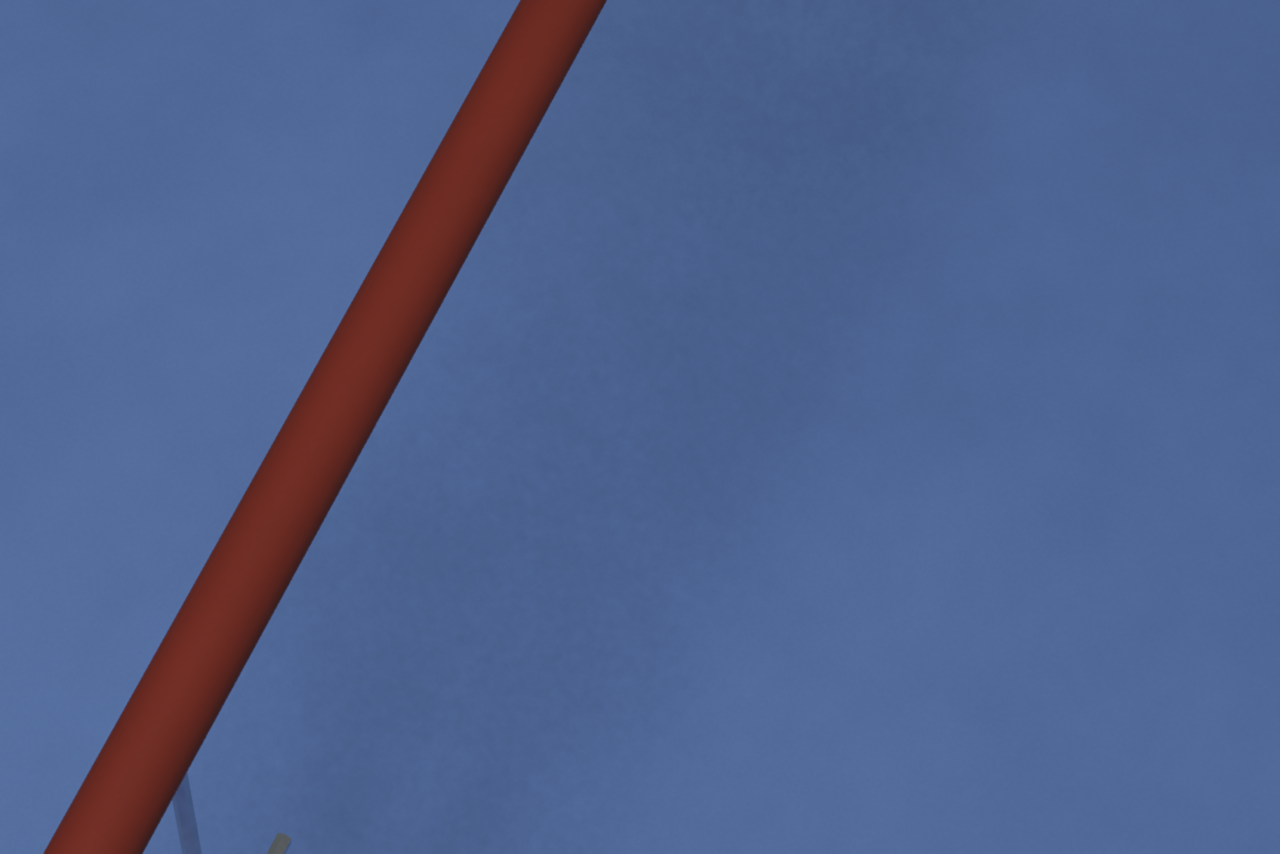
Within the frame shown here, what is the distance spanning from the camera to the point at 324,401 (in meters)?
0.562

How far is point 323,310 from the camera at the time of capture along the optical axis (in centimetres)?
78.6

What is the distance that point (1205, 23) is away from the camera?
32.44 inches

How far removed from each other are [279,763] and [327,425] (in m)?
0.188

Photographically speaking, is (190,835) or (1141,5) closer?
(190,835)

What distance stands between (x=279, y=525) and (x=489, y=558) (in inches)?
8.08

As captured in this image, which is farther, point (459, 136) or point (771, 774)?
point (771, 774)

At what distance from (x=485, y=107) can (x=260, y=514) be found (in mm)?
87

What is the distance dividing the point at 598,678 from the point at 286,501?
198 mm

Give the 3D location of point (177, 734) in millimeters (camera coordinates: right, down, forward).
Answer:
(-73, 48, 535)

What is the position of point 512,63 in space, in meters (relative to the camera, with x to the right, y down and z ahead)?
(-0.022, -0.064, 0.595)

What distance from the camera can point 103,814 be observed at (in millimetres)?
526

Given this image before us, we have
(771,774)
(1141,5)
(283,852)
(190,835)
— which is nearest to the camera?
(190,835)

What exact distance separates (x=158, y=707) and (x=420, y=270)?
90 millimetres

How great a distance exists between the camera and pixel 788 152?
0.806 m

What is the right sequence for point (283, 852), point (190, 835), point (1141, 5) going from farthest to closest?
point (1141, 5), point (283, 852), point (190, 835)

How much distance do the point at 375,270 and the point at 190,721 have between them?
8.7 centimetres

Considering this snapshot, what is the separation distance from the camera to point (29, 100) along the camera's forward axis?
815 mm

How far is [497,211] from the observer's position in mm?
799

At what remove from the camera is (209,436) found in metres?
0.770

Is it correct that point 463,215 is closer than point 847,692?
Yes

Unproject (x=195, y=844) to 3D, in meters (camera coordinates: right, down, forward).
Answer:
(-0.075, 0.071, 0.577)

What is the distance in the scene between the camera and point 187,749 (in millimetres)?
536
